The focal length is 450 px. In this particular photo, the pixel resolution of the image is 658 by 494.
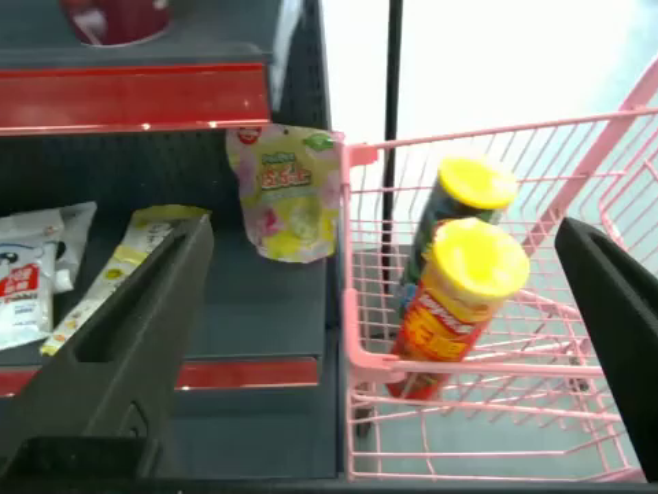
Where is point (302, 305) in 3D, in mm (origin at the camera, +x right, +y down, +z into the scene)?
(-38, 86, 663)

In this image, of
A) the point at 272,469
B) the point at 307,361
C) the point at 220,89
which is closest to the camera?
the point at 220,89

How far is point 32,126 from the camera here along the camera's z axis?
1.017 feet

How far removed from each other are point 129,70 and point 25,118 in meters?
0.080

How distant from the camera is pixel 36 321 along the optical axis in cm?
64.8

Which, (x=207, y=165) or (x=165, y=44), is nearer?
(x=165, y=44)

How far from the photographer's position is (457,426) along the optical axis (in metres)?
1.016

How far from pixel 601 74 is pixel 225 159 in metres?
2.081

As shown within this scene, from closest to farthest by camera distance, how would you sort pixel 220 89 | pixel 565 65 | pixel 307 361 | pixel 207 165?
pixel 220 89
pixel 307 361
pixel 207 165
pixel 565 65

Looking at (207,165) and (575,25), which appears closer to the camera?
(207,165)

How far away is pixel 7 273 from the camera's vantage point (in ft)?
2.217

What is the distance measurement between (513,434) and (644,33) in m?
2.378

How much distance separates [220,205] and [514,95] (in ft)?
5.506

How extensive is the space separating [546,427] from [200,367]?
810 millimetres

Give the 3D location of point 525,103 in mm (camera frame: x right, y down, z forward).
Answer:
(861, -626, 1938)

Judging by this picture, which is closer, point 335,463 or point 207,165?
point 207,165

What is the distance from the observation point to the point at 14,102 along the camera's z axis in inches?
11.99

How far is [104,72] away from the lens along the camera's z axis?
0.970 ft

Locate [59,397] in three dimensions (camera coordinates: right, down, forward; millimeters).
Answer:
(-40, 22, 68)

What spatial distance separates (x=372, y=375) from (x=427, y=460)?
69.8 cm

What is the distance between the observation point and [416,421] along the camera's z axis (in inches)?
39.64

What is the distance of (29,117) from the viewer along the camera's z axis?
12.12 inches

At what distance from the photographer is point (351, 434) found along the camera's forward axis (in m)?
0.891
